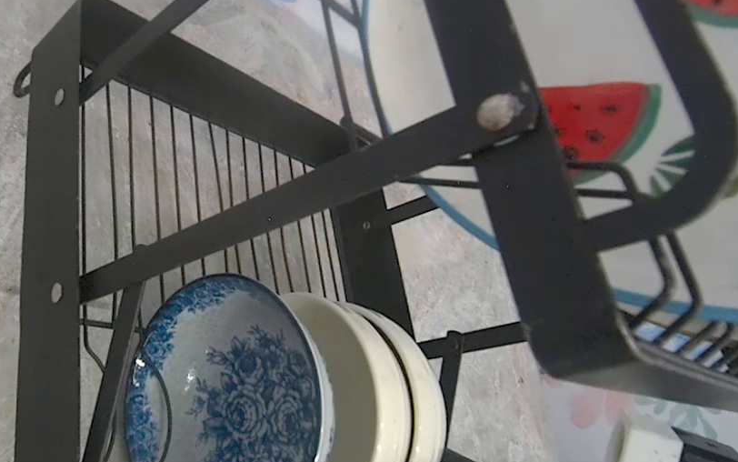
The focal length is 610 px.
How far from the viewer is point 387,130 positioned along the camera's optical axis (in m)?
0.222

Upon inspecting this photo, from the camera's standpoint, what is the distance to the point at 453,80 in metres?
0.167

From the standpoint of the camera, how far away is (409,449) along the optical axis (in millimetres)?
326

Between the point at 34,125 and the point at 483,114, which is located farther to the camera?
the point at 34,125

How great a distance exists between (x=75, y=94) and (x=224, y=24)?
278 millimetres

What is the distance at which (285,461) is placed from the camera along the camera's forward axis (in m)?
0.305

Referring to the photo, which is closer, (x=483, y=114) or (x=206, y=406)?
(x=483, y=114)

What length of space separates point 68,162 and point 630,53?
0.696 ft

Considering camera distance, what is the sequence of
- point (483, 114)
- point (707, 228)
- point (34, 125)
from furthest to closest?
1. point (34, 125)
2. point (707, 228)
3. point (483, 114)

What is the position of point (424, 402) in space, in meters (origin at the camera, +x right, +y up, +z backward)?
(0.023, -0.082, -0.343)

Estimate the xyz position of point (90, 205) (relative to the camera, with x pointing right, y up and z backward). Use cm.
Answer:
(-16.3, 1.3, -33.1)

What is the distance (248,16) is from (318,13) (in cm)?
13.3

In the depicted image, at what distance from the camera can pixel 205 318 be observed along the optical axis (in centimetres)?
31.3

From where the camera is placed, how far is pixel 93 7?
0.280m

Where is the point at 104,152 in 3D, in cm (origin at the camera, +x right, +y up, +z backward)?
(-16.5, 4.6, -35.3)

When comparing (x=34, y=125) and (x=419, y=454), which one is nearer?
(x=34, y=125)

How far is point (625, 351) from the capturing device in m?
0.140

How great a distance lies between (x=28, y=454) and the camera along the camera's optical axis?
0.226 metres

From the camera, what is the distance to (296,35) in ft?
2.036

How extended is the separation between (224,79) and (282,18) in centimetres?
25.8

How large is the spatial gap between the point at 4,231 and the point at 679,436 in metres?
0.331

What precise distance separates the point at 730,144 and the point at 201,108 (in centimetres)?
30.9

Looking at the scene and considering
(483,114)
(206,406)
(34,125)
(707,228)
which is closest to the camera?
(483,114)
